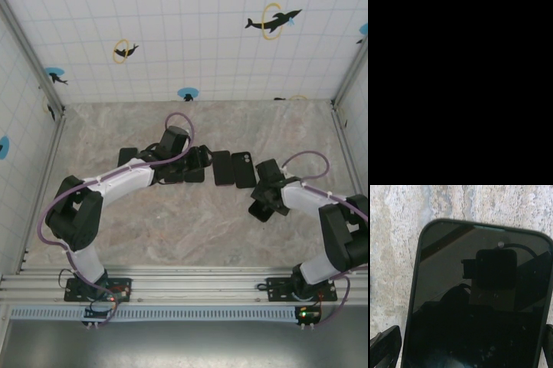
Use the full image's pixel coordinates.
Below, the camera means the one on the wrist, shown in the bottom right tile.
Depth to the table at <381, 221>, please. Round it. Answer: approximately 0.11m
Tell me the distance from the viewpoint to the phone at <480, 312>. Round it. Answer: approximately 0.10m
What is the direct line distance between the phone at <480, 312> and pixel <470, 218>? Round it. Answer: approximately 0.06m
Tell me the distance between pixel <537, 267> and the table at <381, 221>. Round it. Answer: approximately 0.10m
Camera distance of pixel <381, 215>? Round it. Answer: approximately 0.11m
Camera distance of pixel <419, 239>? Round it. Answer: approximately 0.10m
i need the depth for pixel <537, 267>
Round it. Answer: approximately 0.09m
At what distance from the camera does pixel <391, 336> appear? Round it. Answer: approximately 0.09m
